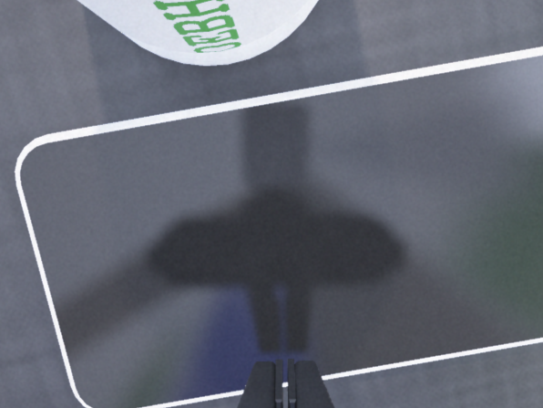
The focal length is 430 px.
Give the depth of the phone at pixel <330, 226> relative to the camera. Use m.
0.107 meters.
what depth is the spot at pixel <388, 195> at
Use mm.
106 millimeters.
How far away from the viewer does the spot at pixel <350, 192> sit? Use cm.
10.6 centimeters.
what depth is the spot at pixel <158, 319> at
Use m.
0.111 meters.
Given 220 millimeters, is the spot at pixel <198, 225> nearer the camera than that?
Yep.
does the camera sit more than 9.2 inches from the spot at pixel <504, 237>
Nope.
